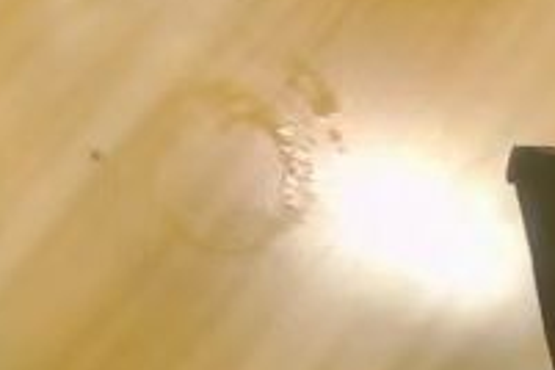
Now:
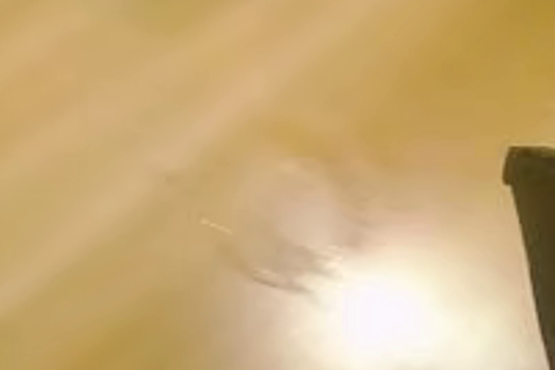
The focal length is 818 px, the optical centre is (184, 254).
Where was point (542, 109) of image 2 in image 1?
[468, 19]
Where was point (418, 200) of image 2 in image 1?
[356, 136]
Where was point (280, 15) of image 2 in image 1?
out of view
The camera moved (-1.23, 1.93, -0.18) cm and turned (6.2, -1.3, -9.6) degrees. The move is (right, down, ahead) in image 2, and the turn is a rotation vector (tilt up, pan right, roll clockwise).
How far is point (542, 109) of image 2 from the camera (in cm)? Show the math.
Same point in image 1: (468, 19)
Lens distortion: small
With the camera's turn undone = (468, 19) rotated by (-6.2, 1.3, 9.6) degrees = (510, 161)
Shift in y = 161 − 109 = 52 px
Pixels from centre = 161 − 254 = -93 px
Depth = (focal length × move down − pixels from centre × move ahead) ÷ shift = (818 × 1.93 − (-93) × (-0.18)) ÷ 52 = (1578.74 − 16.74) ÷ 52 = 1562 ÷ 52 = 30.0 cm
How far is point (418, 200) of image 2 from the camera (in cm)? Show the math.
Same point in image 1: (356, 136)
Lens distortion: small
With the camera's turn undone = (356, 136) rotated by (-6.2, 1.3, 9.6) degrees = (384, 256)
Shift in y = 256 − 200 = 56 px
Pixels from centre = 256 − 254 = 2 px
Depth = (focal length × move down − pixels from centre × move ahead) ÷ shift = (818 × 1.93 − 2 × (-0.18)) ÷ 56 = (1578.74 − (-0.36)) ÷ 56 = 1579.1 ÷ 56 = 28.2 cm
